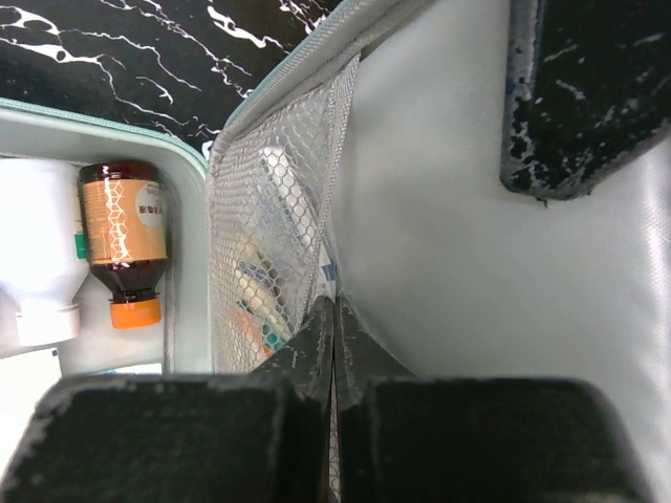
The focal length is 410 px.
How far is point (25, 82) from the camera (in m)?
0.253
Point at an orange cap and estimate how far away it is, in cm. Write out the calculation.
Position in the image: (133, 314)
Edge pixels: (134, 302), (137, 327)
Size in pixels = √((137 − 134)² + (327 − 302)²) = 25 px
True size ≈ 1.5 cm
Distance from the camera = focal length × true size ÷ size in pixels = 410 × 1.5 ÷ 25 = 24.6 cm
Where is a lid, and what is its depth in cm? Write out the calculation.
Position in the image: (40, 327)
Edge pixels: (46, 310), (50, 342)
Size in pixels = √((50 − 46)² + (342 − 310)²) = 32 px
True size ≈ 1.8 cm
Distance from the camera = focal length × true size ÷ size in pixels = 410 × 1.8 ÷ 32 = 23.1 cm
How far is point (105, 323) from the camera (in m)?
0.258
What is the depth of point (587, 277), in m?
0.068
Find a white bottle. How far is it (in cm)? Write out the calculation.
Position in the image: (43, 246)
Edge pixels: (44, 160), (44, 344)
Size in pixels = 344 − 160 = 184 px
True size ≈ 10.0 cm
Distance from the camera = focal length × true size ÷ size in pixels = 410 × 10.0 ÷ 184 = 22.3 cm
